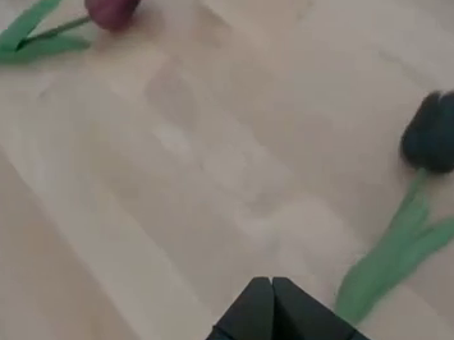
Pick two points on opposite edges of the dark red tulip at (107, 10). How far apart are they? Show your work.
Actual size: about 3.4 cm
Edges: (87, 10), (134, 10)
Size in the image = 134 - 87 = 47 px
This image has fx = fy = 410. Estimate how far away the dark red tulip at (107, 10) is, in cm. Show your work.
Distance from the camera = focal length * actual size / size in the image = 410 * 3.4 / 47 = 29.7 cm
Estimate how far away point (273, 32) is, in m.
0.283
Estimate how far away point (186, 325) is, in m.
0.253
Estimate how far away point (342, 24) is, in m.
0.271
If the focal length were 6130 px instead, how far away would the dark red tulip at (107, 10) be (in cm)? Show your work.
Distance from the camera = focal length * actual size / size in the image = 6130 * 3.4 / 47 = 443.4 cm
